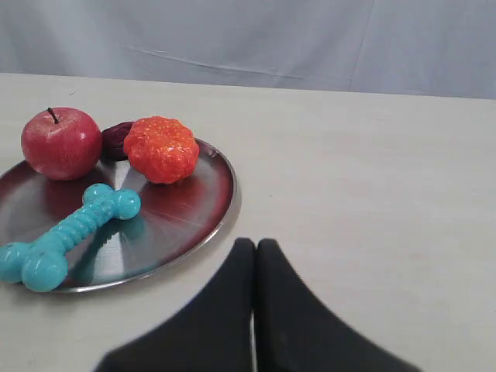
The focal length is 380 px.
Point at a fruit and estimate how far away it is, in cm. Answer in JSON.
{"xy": [160, 147], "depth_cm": 40.7}
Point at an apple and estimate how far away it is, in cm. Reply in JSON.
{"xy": [60, 139], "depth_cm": 40.7}
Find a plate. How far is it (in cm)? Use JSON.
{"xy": [183, 213], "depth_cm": 39.5}
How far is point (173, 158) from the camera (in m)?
0.408
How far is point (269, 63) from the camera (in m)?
1.059
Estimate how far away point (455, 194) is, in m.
0.430
